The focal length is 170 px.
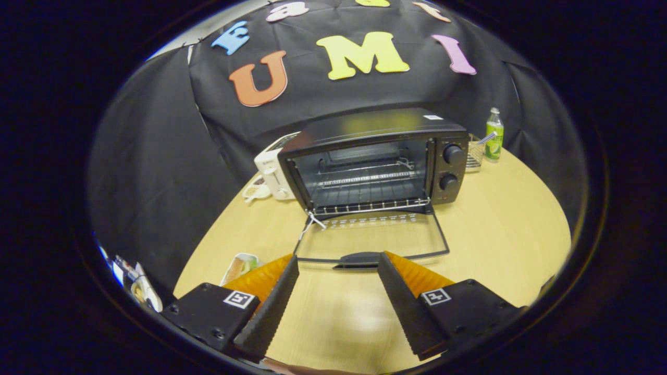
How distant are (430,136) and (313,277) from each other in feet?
1.042

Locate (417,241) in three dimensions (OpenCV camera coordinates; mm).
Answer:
(136, 93, 261)

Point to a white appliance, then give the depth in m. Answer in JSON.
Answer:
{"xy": [272, 172], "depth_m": 0.402}

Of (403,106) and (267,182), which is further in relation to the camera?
(403,106)

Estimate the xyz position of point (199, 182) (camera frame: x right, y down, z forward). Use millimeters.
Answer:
(-731, -71, 679)

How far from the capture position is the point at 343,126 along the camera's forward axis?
1.034 feet

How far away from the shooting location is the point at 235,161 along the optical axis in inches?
31.90

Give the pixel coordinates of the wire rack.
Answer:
(365, 190)

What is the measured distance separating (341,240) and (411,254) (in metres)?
0.131

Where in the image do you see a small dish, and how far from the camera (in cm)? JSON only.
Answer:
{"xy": [255, 190], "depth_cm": 56.4}

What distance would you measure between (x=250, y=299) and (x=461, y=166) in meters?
0.328

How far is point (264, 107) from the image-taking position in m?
0.645

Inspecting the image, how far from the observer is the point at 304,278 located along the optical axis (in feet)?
0.838

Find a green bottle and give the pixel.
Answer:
(494, 135)

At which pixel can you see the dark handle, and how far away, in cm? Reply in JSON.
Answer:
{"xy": [359, 259], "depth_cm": 25.7}

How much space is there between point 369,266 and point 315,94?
0.726 m

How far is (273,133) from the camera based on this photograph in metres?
0.721

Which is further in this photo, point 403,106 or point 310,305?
point 403,106

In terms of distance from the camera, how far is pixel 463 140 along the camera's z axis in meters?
0.203

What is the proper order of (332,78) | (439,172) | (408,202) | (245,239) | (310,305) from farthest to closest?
1. (332,78)
2. (245,239)
3. (408,202)
4. (439,172)
5. (310,305)

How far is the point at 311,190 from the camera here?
363 millimetres

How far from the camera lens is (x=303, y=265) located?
0.279 metres

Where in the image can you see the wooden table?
(510, 234)
